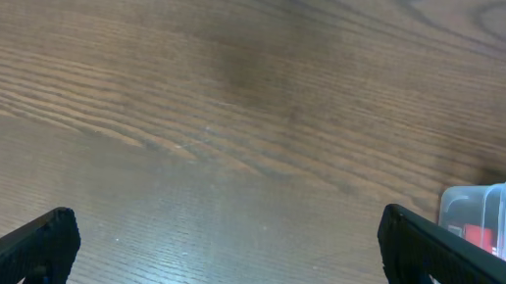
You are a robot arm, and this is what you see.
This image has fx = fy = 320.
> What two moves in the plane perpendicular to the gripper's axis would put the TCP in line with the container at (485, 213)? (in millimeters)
right by 250, down by 147
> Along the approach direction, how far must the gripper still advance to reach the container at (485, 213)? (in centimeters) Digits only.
15.3
